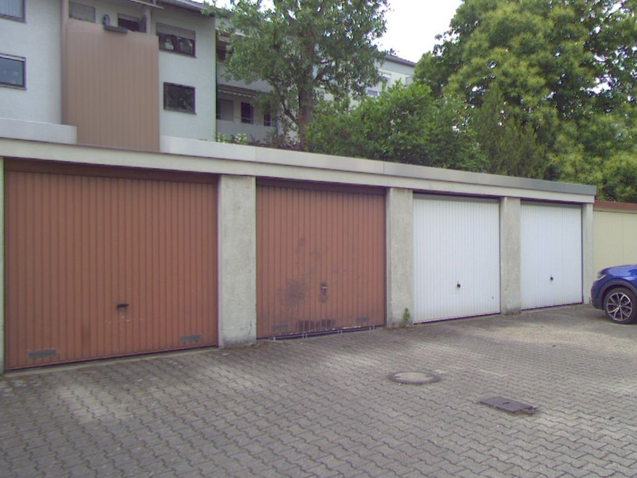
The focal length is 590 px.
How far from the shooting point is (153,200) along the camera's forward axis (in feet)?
25.4

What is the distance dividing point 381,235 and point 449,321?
2.09 meters

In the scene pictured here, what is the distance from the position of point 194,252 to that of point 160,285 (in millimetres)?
606

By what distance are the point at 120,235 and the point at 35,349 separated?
1532 mm

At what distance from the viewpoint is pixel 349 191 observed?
31.1 feet

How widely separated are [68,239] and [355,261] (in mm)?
4194

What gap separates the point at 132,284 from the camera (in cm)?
762

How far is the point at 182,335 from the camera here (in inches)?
313

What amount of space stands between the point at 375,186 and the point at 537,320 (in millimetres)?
3856

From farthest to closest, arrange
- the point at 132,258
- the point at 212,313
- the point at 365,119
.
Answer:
the point at 365,119, the point at 212,313, the point at 132,258

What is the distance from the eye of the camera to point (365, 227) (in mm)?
9678

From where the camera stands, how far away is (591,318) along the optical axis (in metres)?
10.7

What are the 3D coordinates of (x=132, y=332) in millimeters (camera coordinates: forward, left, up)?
(7578, 2270, -1106)

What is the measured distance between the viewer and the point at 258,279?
338 inches

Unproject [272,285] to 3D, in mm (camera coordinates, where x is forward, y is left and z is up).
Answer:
(8689, 652, -645)

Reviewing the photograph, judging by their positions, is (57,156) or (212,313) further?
(212,313)

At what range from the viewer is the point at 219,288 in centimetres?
819

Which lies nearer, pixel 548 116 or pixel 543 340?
pixel 543 340

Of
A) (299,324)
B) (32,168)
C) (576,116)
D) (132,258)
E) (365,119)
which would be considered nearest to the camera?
(32,168)

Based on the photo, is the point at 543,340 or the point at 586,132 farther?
the point at 586,132

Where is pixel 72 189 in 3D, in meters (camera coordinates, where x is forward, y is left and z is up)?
(7.24, 2.83, 0.55)

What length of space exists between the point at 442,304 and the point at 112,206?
5.87 meters

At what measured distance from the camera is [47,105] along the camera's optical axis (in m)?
26.4
